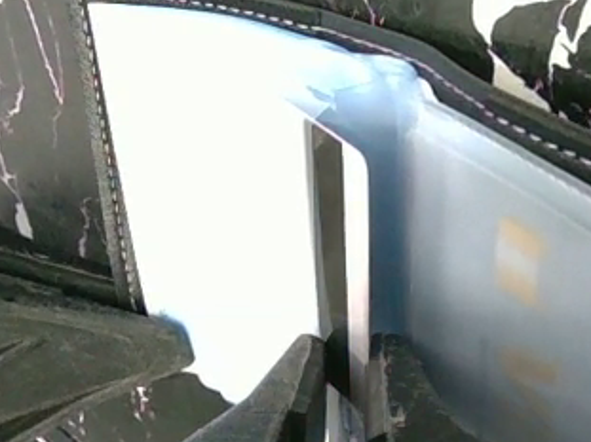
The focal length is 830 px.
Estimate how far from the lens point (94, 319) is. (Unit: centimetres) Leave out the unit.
19.4
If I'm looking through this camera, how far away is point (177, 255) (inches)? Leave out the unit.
7.2
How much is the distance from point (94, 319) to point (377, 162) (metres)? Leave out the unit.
0.092
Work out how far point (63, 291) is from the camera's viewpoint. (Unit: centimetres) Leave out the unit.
19.9
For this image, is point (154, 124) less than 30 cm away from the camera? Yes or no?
yes
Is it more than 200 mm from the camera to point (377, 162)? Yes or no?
no
